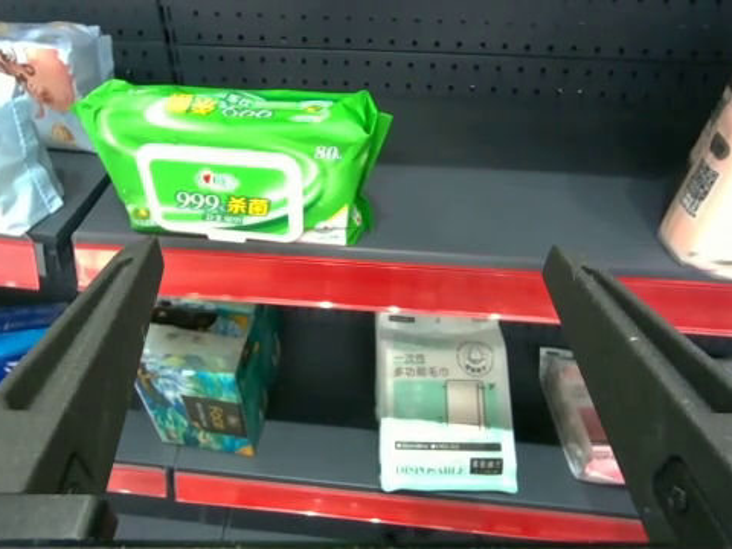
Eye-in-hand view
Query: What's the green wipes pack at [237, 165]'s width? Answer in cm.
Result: 10.4
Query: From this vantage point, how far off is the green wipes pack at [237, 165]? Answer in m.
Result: 0.332
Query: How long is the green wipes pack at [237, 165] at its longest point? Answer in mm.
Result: 184
